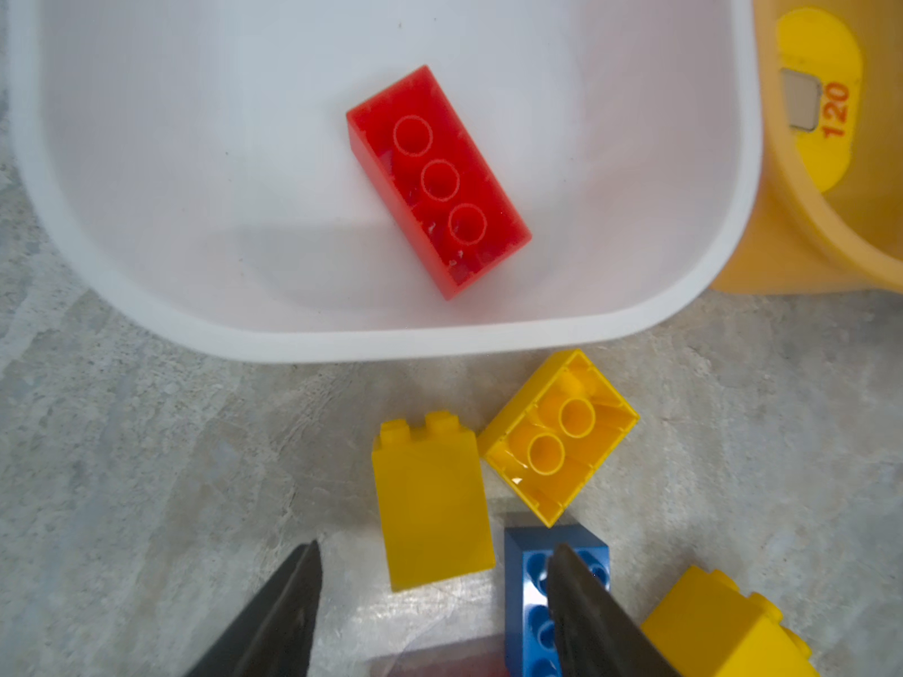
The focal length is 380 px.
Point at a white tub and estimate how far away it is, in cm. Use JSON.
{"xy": [311, 350], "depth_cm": 7.7}
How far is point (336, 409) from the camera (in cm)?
14.1
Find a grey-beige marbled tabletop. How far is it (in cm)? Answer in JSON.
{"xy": [75, 469], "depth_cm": 12.9}
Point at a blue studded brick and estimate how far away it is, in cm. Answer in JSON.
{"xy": [527, 585], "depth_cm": 12.7}
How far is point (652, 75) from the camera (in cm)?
11.9
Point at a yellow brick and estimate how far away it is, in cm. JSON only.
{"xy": [431, 509], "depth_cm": 11.2}
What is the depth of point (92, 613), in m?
0.128
